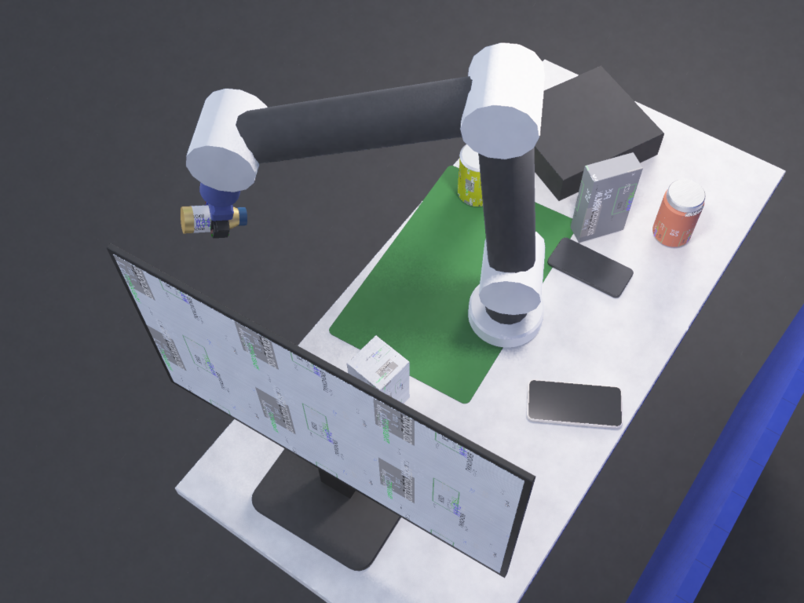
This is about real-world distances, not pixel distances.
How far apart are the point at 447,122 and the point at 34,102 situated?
90.22 inches

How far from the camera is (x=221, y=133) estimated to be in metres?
1.289

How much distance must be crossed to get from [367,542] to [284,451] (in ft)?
0.662

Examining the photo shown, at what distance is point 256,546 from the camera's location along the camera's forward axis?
4.718 ft

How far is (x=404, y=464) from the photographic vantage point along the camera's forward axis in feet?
3.854

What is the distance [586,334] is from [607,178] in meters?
0.269

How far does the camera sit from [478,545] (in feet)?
4.133

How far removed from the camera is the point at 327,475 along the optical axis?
1.437 metres

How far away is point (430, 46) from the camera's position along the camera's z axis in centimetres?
318.3

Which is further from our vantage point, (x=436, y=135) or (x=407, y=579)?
(x=407, y=579)

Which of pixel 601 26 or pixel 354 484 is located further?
pixel 601 26

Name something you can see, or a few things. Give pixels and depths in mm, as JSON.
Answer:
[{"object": "jar", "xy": [678, 213], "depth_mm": 1639}]

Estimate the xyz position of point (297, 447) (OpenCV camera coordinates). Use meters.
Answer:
(-0.152, 0.213, 1.370)

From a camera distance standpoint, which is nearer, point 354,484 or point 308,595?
point 354,484

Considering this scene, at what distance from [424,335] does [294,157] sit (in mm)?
457

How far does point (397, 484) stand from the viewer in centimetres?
124.9

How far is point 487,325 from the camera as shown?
5.242ft

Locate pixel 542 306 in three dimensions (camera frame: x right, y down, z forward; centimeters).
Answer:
(24.3, 0.9, 161.8)
